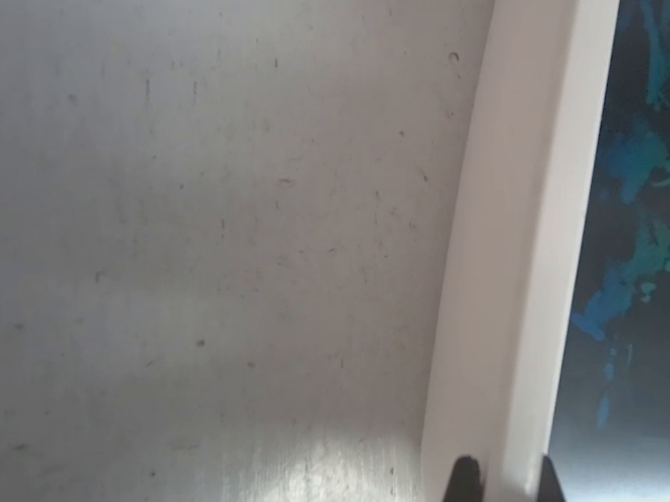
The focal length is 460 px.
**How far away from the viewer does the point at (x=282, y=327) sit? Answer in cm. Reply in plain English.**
The estimated depth of the point at (x=282, y=327) from the camera is 13.1 centimetres.

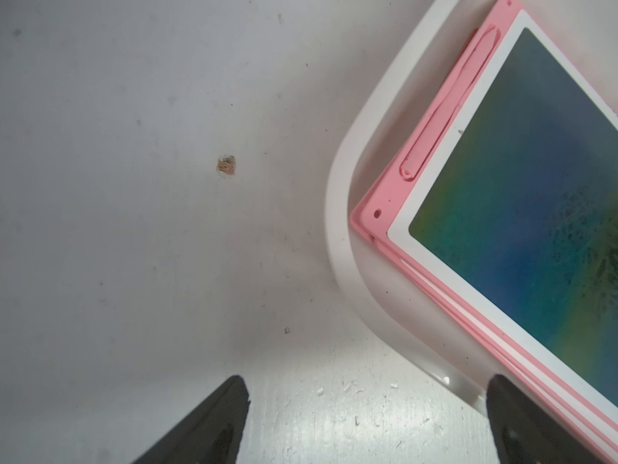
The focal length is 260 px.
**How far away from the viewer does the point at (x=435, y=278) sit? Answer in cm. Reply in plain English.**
The estimated depth of the point at (x=435, y=278) from the camera is 12.6 centimetres.

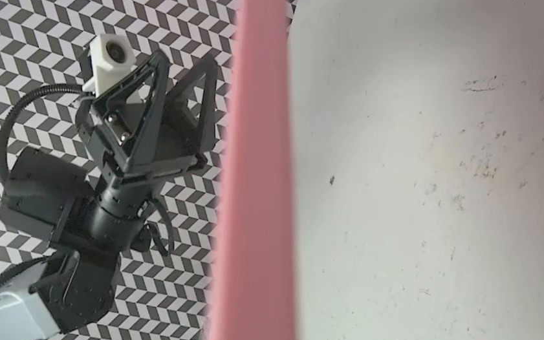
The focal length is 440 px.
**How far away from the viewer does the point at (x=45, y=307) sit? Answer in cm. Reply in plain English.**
The estimated depth of the point at (x=45, y=307) from the camera is 38.4 centimetres.

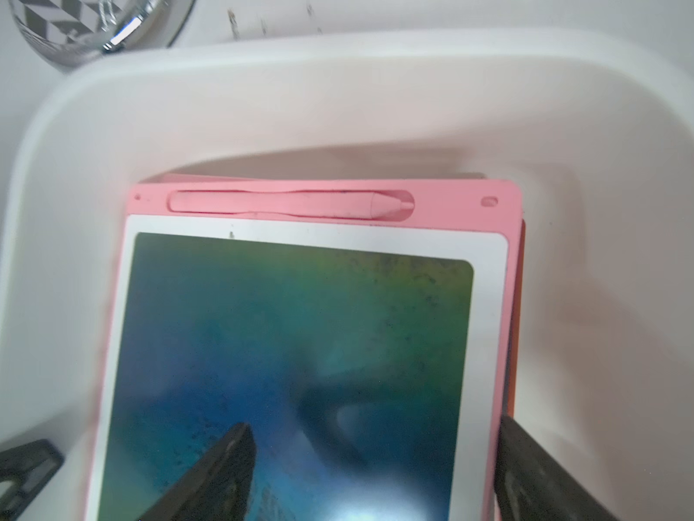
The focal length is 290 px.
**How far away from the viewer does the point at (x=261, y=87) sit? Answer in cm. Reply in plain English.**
The estimated depth of the point at (x=261, y=87) from the camera is 10.7 centimetres.

